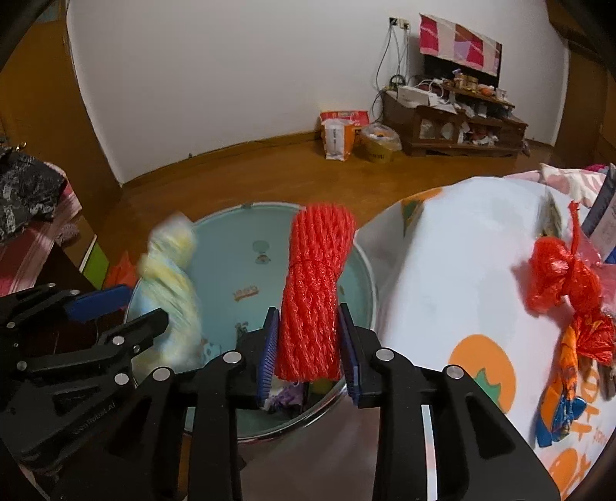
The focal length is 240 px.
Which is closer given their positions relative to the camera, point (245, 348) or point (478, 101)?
point (245, 348)

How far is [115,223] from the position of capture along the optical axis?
4.472ft

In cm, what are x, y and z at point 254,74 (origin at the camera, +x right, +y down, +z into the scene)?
(-36.0, -127.1, 132.3)

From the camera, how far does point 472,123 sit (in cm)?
134.4

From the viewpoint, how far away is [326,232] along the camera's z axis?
13.8 cm

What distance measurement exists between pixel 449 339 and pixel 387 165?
1.520 m

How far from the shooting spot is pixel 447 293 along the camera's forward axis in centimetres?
14.3

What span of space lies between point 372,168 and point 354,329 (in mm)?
1496

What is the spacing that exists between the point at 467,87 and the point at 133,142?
8.866 feet

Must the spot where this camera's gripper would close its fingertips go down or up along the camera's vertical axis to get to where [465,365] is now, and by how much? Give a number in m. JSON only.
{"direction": "down", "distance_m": 0.031}

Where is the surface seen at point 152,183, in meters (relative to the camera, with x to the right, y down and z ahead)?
(-1.304, -0.592, 1.670)

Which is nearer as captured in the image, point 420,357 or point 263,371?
point 263,371

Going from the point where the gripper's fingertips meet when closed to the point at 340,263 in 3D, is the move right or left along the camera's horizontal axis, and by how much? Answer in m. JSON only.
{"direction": "right", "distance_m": 0.019}

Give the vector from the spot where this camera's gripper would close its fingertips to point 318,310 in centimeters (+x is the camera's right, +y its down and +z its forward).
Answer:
(0.5, -1.0, -2.1)

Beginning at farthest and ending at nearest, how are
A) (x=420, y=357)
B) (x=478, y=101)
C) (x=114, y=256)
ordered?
(x=478, y=101)
(x=114, y=256)
(x=420, y=357)

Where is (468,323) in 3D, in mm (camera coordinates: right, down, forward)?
(109, 47, 125)

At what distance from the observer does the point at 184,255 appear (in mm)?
173

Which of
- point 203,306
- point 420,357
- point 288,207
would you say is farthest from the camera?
point 203,306

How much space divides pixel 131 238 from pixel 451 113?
7.562 ft

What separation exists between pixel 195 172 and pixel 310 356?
6.211 feet

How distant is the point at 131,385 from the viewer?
0.205 feet

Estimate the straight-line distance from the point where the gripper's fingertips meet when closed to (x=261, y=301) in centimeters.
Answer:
23.3

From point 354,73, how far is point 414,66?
1.792 feet

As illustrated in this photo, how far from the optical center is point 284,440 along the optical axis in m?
0.107

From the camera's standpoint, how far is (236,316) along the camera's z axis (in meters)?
0.342

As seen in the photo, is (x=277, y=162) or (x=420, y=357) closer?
(x=420, y=357)

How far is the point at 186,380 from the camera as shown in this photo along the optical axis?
0.219ft
